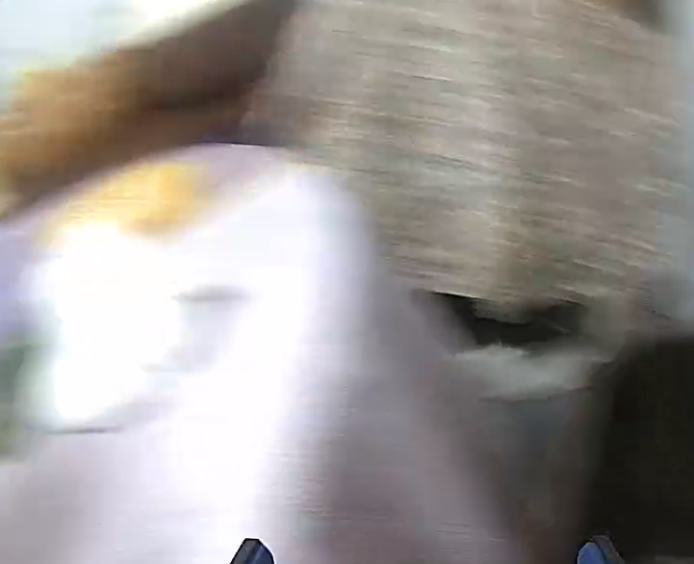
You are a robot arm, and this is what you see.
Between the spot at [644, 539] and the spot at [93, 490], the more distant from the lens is the spot at [644, 539].
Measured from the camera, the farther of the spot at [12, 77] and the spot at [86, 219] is the spot at [12, 77].
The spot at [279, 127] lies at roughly 78.9 centimeters from the camera.
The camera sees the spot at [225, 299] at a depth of 26.3 centimeters.
